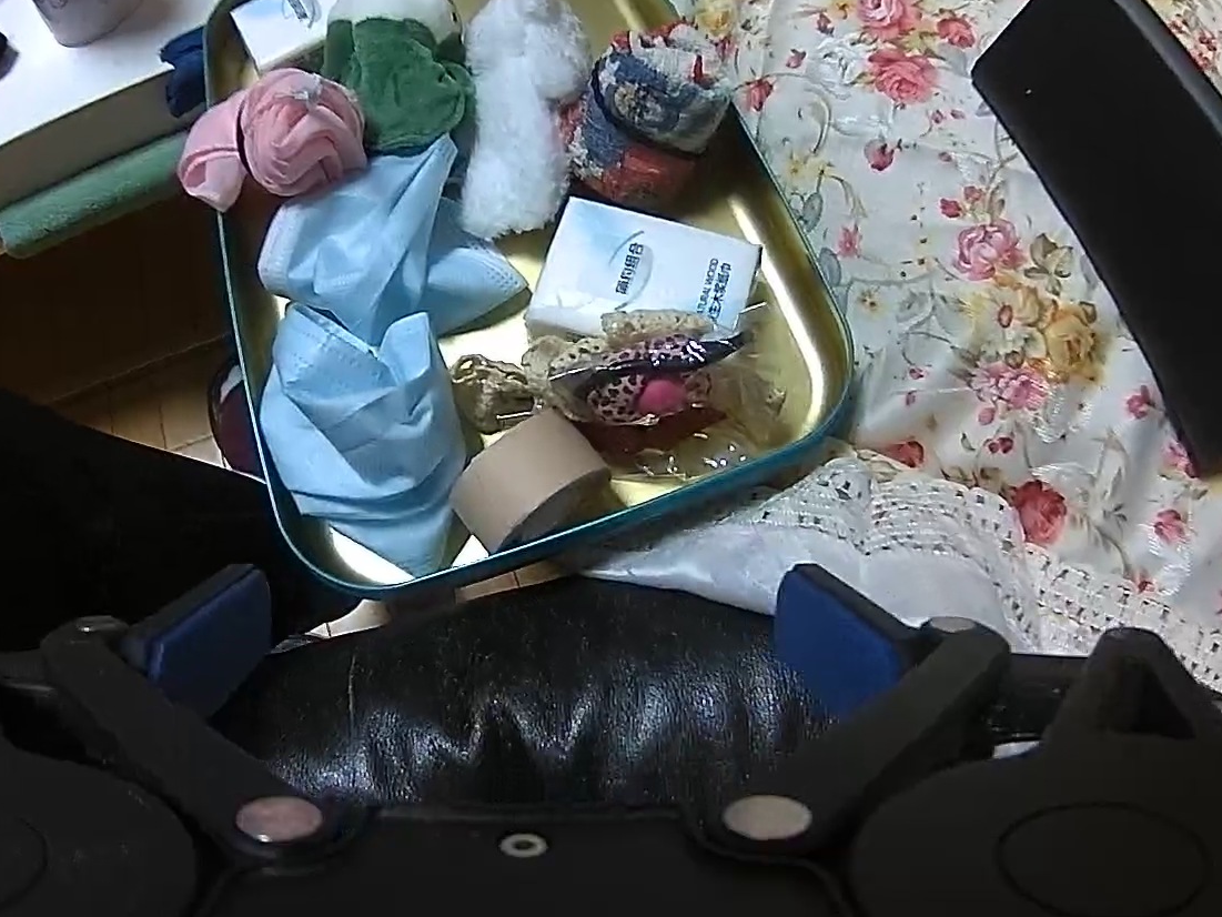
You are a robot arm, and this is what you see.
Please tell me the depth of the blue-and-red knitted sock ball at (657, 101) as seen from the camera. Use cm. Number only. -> 27.4
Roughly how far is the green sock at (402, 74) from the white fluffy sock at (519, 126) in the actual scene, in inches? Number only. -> 1.9
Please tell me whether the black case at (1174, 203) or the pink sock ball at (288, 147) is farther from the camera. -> pink sock ball
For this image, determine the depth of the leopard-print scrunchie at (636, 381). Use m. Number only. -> 0.240
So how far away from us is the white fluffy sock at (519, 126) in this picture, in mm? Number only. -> 300
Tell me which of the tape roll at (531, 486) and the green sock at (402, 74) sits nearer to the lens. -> tape roll
